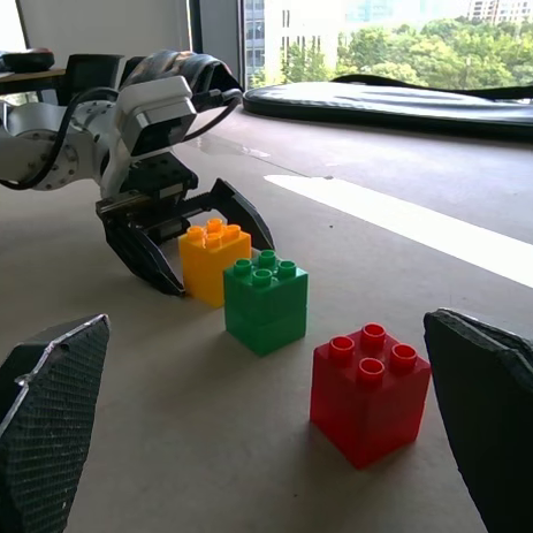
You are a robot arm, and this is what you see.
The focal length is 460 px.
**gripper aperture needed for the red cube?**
5.1 cm

